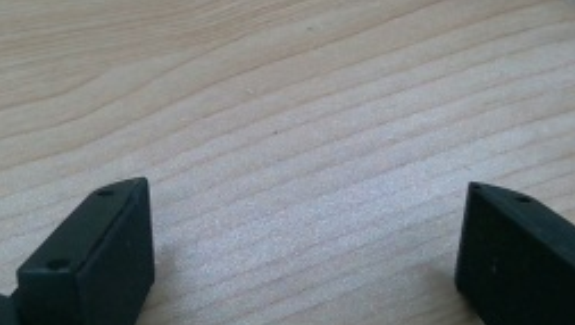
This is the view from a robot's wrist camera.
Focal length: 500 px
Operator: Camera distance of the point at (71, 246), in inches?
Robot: About 2.8 inches
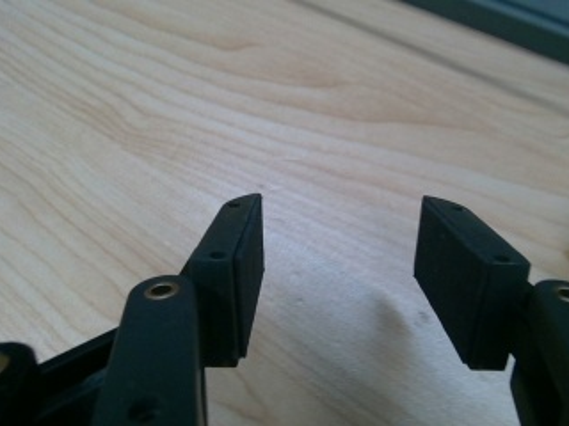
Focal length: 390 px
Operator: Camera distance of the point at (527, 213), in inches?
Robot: About 5.3 inches
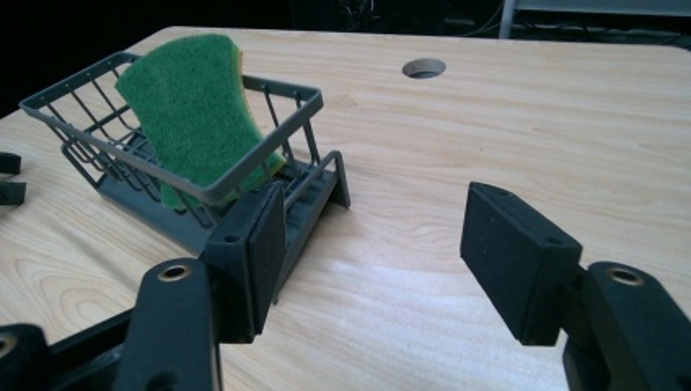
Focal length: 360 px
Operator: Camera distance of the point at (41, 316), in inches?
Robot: About 10.0 inches
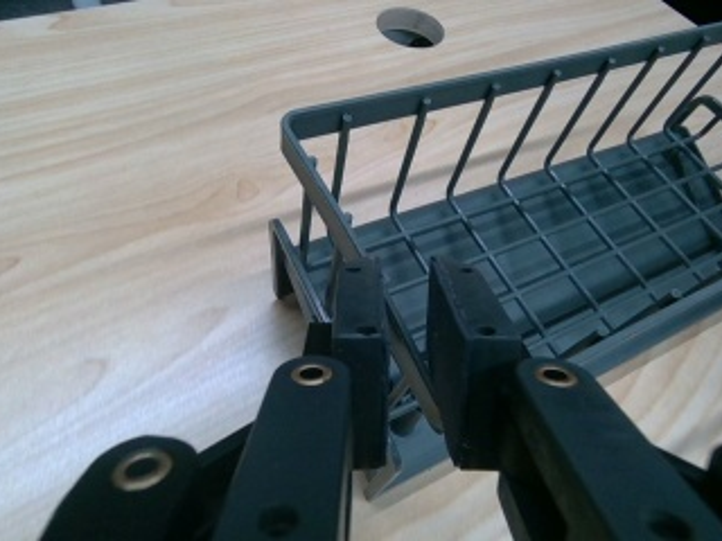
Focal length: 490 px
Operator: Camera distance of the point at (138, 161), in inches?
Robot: About 9.8 inches
